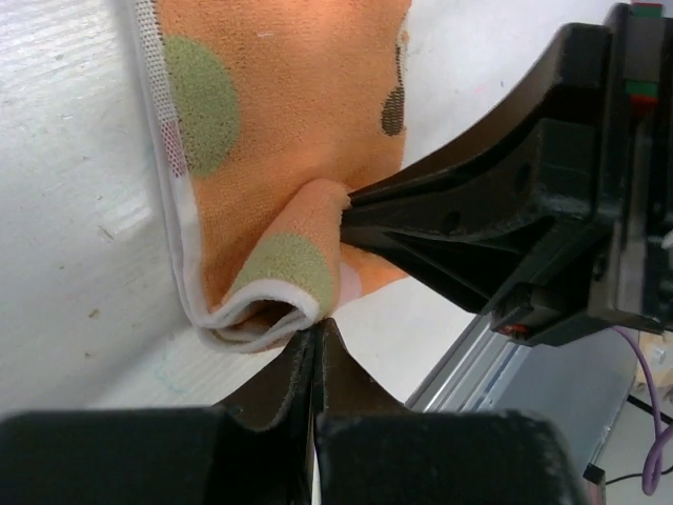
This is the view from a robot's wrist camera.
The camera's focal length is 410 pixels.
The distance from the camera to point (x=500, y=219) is 11 cm.
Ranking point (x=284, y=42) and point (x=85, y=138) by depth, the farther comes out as point (x=284, y=42).
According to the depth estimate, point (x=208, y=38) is 14 cm from the camera.
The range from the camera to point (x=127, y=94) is 14 cm.
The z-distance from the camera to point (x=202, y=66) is 15 cm.
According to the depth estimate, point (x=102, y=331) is 15 cm from the camera.
